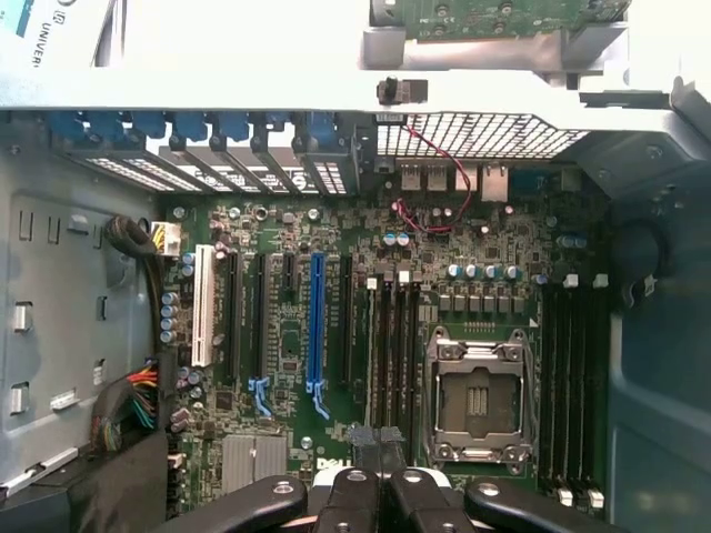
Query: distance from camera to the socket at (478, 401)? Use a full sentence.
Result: The estimated depth of the socket at (478, 401) from the camera is 309 mm.
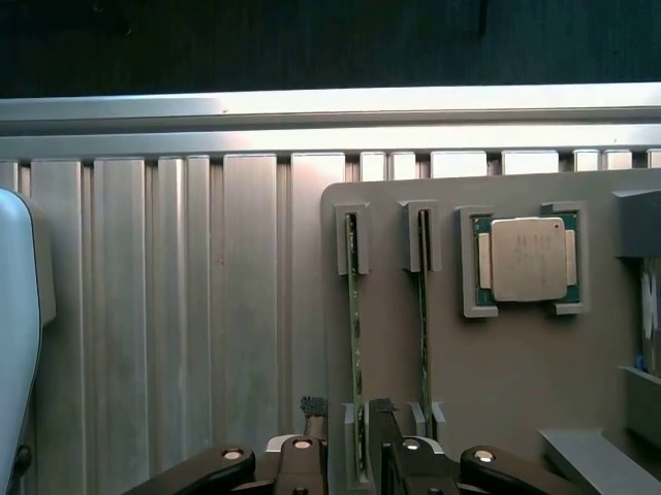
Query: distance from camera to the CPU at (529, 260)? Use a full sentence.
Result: The estimated depth of the CPU at (529, 260) from the camera is 207 mm.
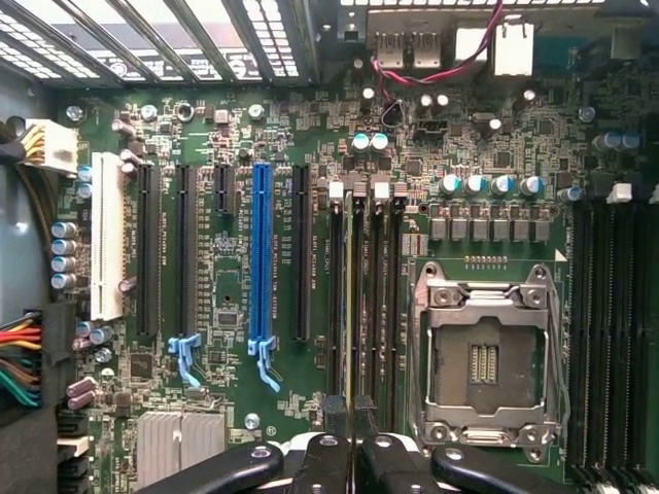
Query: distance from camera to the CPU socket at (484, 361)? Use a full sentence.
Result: The estimated depth of the CPU socket at (484, 361) from the camera is 210 mm.
